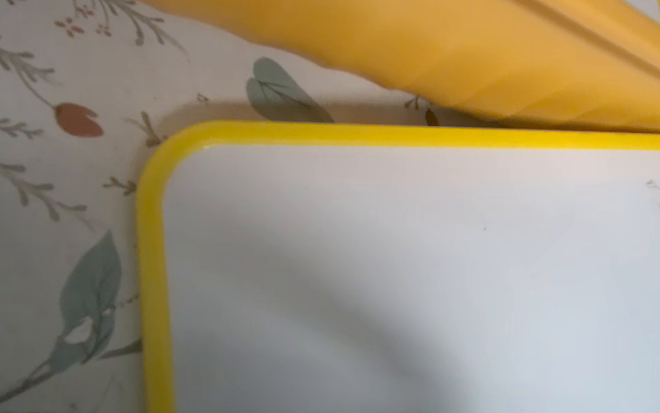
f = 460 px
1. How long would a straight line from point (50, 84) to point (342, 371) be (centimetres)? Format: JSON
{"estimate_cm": 9.2}
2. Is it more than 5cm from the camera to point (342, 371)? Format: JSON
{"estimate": true}
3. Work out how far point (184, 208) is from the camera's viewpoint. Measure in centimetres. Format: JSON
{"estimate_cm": 11.3}
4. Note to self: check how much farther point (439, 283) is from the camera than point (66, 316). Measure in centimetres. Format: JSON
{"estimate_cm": 2.4}
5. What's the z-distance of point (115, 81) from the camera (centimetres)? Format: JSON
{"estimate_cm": 12.0}
